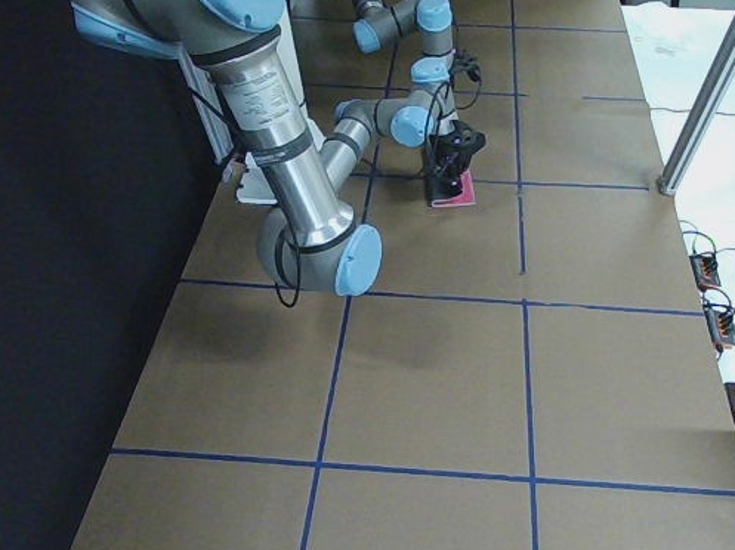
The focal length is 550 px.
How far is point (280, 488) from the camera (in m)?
0.996
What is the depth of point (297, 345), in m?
1.166
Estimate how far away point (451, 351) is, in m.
1.164
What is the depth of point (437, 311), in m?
1.224
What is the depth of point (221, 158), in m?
1.430
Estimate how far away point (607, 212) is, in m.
1.402
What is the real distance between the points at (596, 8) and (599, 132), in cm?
73.8
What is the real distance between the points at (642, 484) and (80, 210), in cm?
115.4
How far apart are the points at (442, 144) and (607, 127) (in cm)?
63.9
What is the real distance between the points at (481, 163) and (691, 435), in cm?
86.5
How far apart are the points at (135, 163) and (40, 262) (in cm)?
37.0
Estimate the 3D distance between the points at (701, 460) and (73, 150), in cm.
127.8
